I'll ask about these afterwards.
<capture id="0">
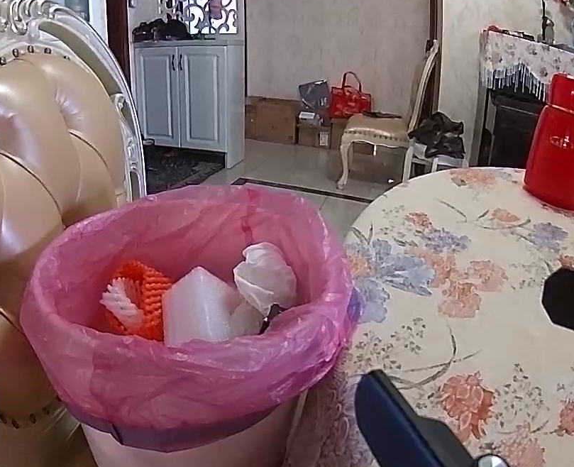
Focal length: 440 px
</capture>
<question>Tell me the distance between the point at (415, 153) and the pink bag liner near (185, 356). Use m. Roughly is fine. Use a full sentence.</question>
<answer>distance from the point at (415, 153) to the pink bag liner near (185, 356) is roughly 2.60 m</answer>
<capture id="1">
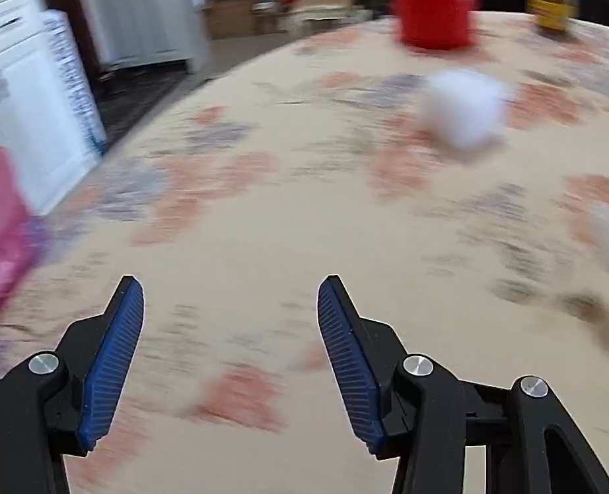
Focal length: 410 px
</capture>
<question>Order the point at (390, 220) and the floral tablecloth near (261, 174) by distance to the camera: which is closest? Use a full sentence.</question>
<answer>Of the two, the point at (390, 220) and the floral tablecloth near (261, 174), the one nearest the camera is the point at (390, 220).</answer>
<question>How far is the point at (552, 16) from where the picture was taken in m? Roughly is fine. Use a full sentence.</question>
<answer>Judging by eye, the point at (552, 16) is 0.56 m from the camera.</answer>
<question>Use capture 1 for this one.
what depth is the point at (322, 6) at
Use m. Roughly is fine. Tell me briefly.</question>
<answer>The point at (322, 6) is at a depth of 2.41 m.</answer>
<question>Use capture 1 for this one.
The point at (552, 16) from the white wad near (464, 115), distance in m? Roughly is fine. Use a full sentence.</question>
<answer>Between the point at (552, 16) and the white wad near (464, 115), the distance is 0.50 m.</answer>
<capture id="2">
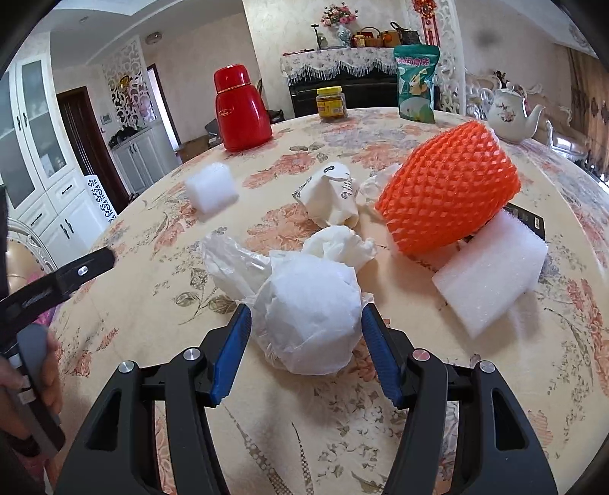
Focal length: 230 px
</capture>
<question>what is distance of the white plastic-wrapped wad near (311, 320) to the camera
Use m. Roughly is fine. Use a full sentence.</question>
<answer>The distance from the camera to the white plastic-wrapped wad near (311, 320) is 0.11 m.</answer>
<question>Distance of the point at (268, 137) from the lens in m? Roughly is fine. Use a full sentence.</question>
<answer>In camera coordinates, the point at (268, 137) has a depth of 0.56 m.</answer>
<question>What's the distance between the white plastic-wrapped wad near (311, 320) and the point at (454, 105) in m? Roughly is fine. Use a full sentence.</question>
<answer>The straight-line distance between the white plastic-wrapped wad near (311, 320) and the point at (454, 105) is 2.58 m.</answer>
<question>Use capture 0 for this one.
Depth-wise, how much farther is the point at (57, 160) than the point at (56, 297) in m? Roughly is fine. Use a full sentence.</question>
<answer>The depth of the point at (57, 160) minus the depth of the point at (56, 297) comes out to 0.08 m.</answer>
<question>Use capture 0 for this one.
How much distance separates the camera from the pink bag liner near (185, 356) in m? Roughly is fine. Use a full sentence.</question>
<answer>Measured from the camera, the pink bag liner near (185, 356) is 0.22 m away.</answer>
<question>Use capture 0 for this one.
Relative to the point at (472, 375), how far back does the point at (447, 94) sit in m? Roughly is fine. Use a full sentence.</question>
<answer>Along the optical axis, the point at (447, 94) is offset behind the point at (472, 375) by 2.34 m.</answer>
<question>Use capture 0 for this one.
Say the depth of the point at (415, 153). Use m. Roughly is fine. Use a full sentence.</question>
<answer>In camera coordinates, the point at (415, 153) has a depth of 2.61 m.</answer>
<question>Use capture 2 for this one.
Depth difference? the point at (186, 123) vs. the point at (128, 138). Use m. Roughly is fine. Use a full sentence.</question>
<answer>Measured from the camera, the point at (186, 123) sits behind the point at (128, 138) by 1.07 m.</answer>
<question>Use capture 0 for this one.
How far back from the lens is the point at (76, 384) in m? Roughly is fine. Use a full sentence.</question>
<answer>The point at (76, 384) lies at roughly 0.23 m from the camera.</answer>
